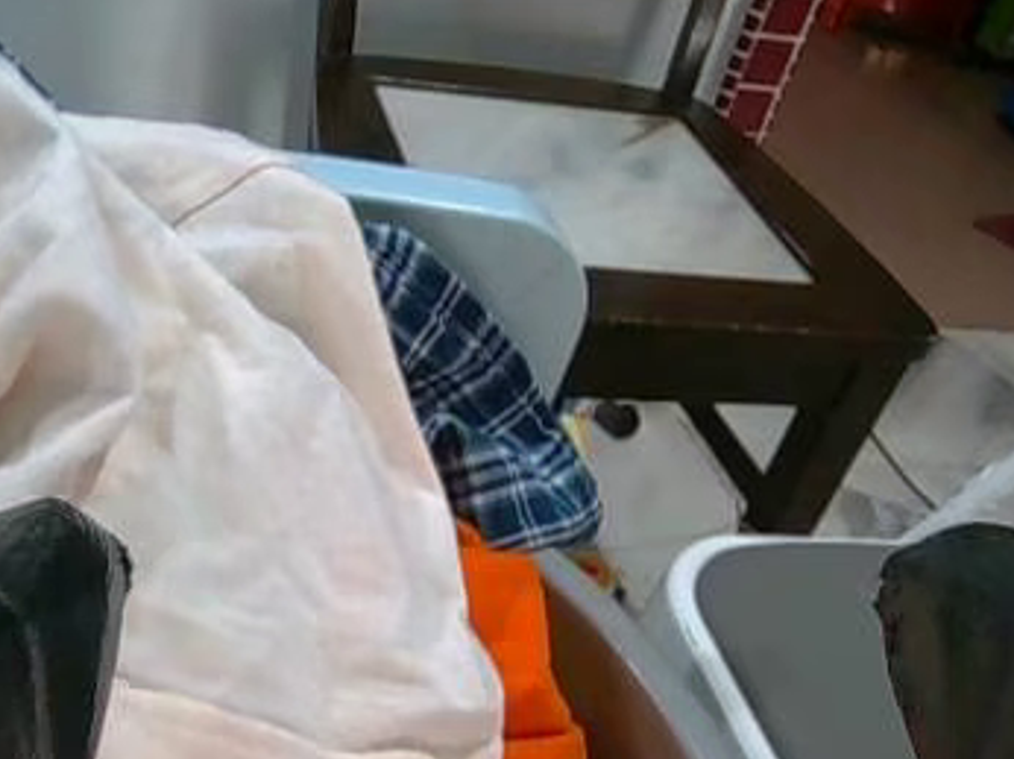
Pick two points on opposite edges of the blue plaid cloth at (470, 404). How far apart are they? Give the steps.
True span ≈ 10.7 cm
Edges: (367, 227), (553, 546)
Span in pixels = √((553 − 367)² + (546 − 227)²) = 369 px
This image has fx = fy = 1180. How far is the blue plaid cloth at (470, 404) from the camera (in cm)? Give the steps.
Depth = focal length × true span / span in pixels = 1180 × 10.7 / 369 = 34.2 cm
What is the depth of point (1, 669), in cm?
7.5
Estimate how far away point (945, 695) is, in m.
0.094
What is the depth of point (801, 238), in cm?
89.7
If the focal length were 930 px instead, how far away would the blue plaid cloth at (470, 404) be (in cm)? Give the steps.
Depth = focal length × true span / span in pixels = 930 × 10.7 / 369 = 27.0 cm
